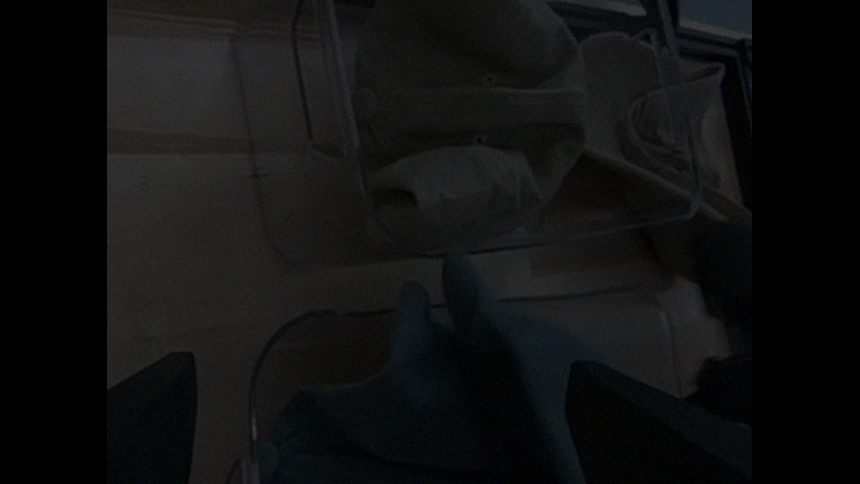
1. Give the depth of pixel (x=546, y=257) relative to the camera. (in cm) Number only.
47.0
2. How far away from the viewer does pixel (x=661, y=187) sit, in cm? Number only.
46.4
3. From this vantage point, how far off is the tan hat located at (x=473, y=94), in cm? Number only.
33.3
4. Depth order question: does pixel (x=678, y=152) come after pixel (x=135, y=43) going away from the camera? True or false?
true
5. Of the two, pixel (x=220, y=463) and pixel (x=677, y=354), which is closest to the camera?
pixel (x=220, y=463)
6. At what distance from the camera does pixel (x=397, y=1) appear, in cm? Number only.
32.5
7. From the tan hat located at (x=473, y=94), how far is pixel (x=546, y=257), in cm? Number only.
17.4
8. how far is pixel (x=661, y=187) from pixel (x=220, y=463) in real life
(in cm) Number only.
34.5
